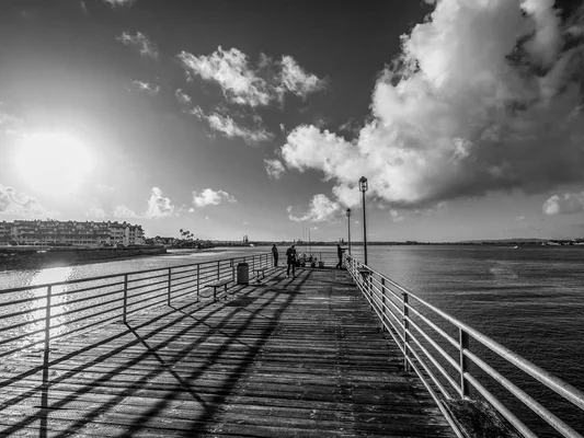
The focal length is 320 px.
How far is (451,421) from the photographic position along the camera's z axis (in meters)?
3.26

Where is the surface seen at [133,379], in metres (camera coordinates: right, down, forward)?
(-2.51, 2.55, 4.98)

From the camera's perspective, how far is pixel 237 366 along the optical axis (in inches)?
219

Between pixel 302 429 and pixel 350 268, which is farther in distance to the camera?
pixel 350 268

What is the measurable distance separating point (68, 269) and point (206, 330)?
6029cm

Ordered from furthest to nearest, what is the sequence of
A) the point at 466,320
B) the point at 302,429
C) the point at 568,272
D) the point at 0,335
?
the point at 568,272 > the point at 466,320 > the point at 0,335 > the point at 302,429

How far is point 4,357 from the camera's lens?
6.11 metres

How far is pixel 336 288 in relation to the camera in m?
14.7

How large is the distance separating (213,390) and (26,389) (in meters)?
2.77

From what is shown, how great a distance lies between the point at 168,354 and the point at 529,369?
19.1ft

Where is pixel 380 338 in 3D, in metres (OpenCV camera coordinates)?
(1.94, 2.66, 7.08)

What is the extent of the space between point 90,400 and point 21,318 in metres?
21.4

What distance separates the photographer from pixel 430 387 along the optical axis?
4340 mm

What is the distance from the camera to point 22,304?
24.9 metres

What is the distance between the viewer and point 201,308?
10470 mm

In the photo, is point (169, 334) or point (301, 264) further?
point (301, 264)

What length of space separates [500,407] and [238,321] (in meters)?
6.99

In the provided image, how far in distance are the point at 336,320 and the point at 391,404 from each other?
4.60 meters

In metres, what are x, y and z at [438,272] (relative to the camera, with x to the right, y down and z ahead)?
(24.54, 9.07, 54.29)

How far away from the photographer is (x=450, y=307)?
81.0ft

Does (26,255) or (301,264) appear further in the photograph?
(26,255)

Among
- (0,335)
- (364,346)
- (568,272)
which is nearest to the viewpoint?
(364,346)

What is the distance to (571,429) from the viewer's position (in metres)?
1.46
